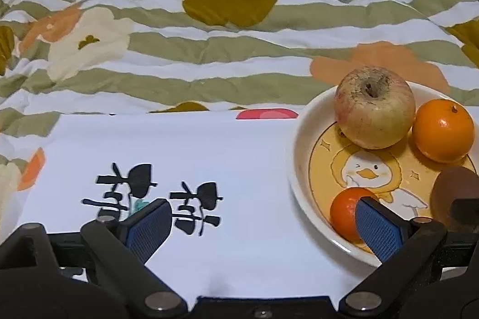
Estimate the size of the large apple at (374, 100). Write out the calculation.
Real span: about 7.1 cm
Edge pixels: (374, 66), (374, 149)
Span in pixels = 149 - 66 = 83 px
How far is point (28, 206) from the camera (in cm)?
26.8
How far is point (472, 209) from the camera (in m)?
0.183
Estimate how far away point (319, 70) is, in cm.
65.8
